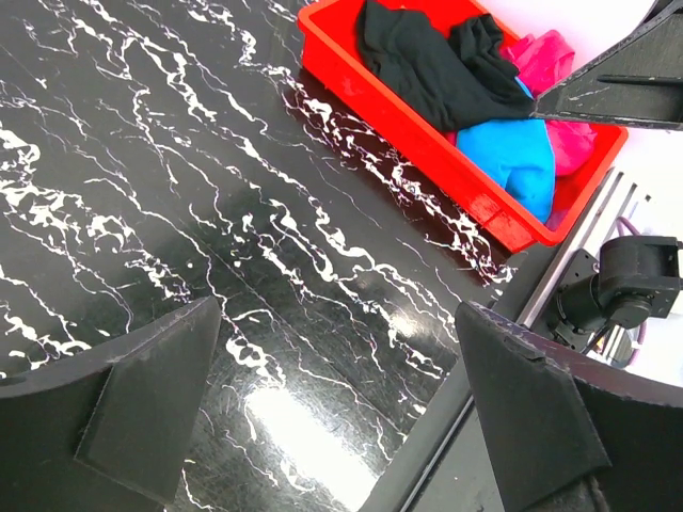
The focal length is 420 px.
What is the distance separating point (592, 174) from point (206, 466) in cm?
59.0

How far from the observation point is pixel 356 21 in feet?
2.042

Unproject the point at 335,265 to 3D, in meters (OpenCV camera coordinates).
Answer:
(-0.009, 0.006, 0.486)

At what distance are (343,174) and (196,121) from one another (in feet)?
0.633

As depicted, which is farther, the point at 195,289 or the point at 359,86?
the point at 359,86

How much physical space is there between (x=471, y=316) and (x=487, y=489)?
1.238 ft

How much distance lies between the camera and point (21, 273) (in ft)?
1.282

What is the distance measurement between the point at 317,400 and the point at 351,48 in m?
0.507

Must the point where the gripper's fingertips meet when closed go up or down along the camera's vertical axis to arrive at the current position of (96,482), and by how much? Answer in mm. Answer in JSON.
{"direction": "down", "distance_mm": 23}

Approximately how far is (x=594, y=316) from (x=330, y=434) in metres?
0.339

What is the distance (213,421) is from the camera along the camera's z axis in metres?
0.387

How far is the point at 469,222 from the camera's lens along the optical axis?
1.867 ft

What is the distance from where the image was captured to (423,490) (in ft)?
1.362

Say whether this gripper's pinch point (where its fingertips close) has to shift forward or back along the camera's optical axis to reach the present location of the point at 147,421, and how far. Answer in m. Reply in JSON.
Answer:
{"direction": "back", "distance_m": 0.052}

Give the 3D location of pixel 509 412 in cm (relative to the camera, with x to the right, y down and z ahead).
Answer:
(4.3, 3.9, 10.6)

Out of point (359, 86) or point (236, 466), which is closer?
point (236, 466)

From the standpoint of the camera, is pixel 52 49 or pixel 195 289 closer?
pixel 195 289

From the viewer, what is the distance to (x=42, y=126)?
1.489 ft

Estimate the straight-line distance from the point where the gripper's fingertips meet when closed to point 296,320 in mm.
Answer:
306

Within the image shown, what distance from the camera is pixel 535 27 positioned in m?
0.639

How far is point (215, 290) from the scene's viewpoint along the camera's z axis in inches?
17.15

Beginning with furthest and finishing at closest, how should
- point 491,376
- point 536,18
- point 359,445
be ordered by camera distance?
1. point 536,18
2. point 359,445
3. point 491,376

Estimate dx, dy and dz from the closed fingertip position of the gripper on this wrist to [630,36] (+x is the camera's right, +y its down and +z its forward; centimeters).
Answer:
(15.6, -13.9, 7.1)

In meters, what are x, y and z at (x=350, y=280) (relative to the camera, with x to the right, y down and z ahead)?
(0.009, 0.023, 0.485)

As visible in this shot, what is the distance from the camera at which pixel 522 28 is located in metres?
0.650

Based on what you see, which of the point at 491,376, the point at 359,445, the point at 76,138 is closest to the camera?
the point at 491,376

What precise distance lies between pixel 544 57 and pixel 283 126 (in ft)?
1.312
